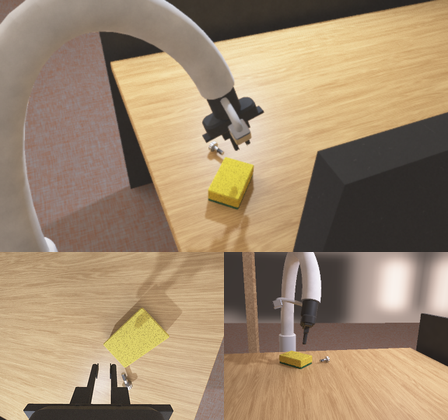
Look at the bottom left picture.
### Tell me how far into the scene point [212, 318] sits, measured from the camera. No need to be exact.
Approx. 16 cm.

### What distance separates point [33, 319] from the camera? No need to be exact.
Approx. 28 cm.

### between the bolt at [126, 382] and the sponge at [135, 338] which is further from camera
The bolt.

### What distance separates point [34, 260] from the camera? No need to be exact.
Approx. 23 cm.

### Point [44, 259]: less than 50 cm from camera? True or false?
True.

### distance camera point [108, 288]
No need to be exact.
Approx. 19 cm.

